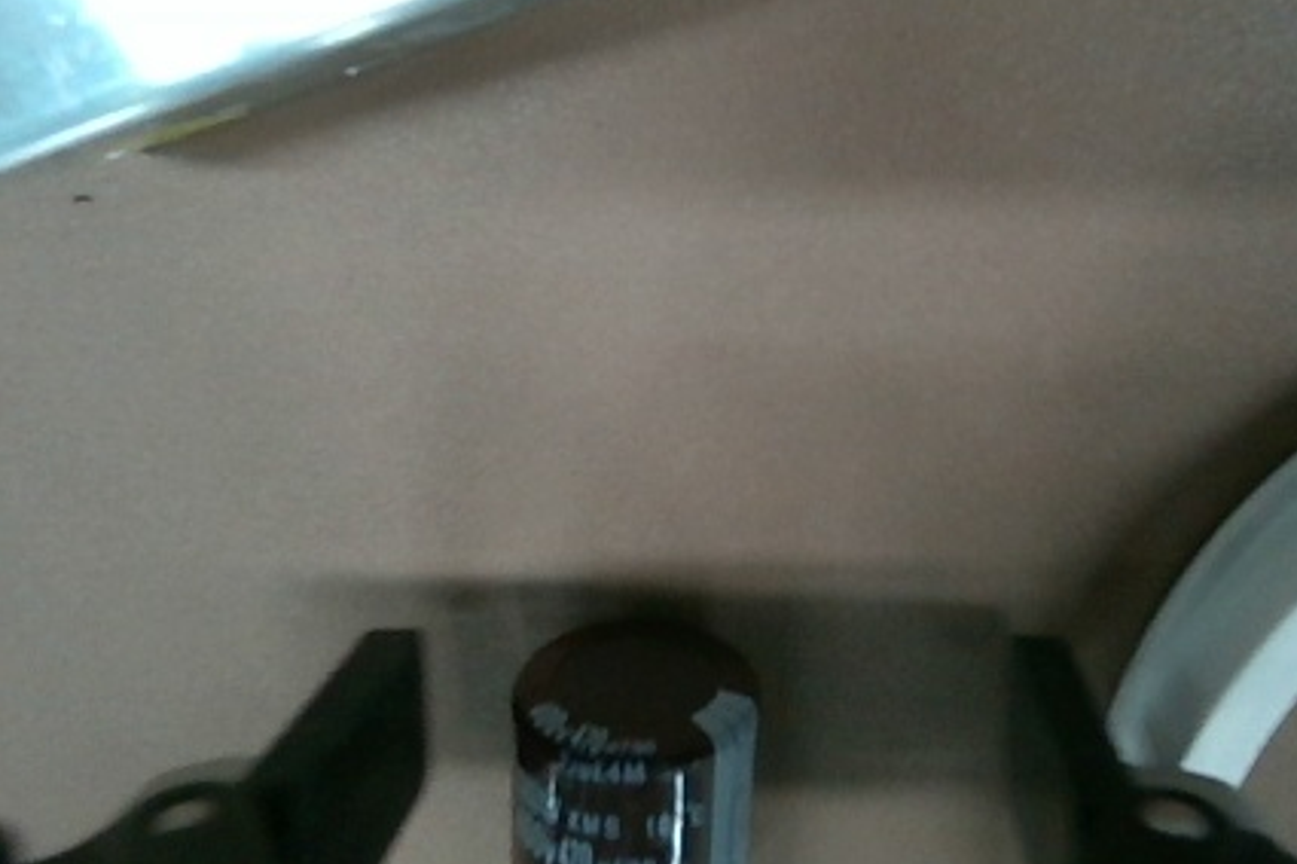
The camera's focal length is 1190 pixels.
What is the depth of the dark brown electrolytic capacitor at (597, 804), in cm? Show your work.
Real span ≈ 2.7 cm
Edge pixels: (515, 803), (749, 807)
Span in the image = sqrt((749 - 515)^2 + (807 - 803)^2) = 234 px
Depth = focal length * real span / span in the image = 1190 * 2.7 / 234 = 13.7 cm
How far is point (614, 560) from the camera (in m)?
0.156
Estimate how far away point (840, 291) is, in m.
0.146
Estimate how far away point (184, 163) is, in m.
0.146
